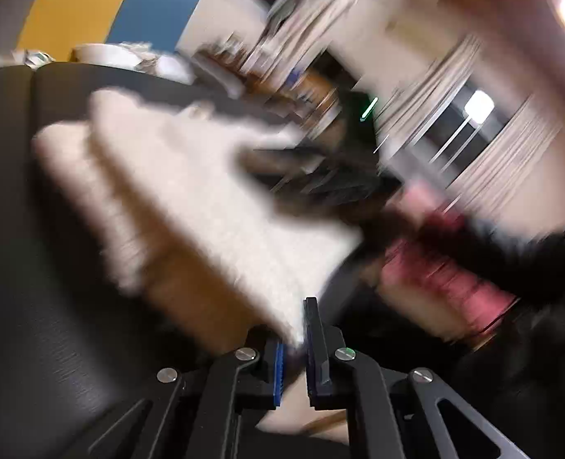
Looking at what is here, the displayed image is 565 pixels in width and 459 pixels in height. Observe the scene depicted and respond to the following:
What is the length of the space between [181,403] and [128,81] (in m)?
0.421

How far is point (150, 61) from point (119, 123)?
0.793 m

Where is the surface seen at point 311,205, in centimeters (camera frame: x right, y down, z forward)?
(2.2, -1.8, 19.5)

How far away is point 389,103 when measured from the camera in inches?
106.71

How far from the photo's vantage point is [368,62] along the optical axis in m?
2.537

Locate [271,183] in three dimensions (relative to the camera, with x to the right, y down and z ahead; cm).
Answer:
(-0.8, -3.6, 19.7)

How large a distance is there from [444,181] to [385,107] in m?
1.199

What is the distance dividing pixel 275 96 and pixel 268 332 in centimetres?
163.1

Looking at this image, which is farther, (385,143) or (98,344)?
(385,143)

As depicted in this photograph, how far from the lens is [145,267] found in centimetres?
10.6

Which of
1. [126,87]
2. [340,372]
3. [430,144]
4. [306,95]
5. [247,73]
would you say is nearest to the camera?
[340,372]

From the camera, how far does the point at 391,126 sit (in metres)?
2.786

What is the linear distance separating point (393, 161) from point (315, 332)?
10.608ft

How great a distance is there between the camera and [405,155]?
280.2 cm

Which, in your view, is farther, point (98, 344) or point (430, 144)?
point (430, 144)

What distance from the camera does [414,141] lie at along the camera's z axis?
9.051 ft

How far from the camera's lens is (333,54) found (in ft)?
7.098

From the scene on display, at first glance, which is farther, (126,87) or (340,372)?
(126,87)

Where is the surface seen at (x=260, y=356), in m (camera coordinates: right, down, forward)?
(-0.008, 0.044, 0.080)

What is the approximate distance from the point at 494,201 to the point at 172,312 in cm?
355.5

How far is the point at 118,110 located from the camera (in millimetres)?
139

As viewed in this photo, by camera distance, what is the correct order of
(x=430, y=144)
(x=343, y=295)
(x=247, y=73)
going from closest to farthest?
1. (x=343, y=295)
2. (x=247, y=73)
3. (x=430, y=144)

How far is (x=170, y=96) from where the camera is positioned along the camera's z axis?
0.343m
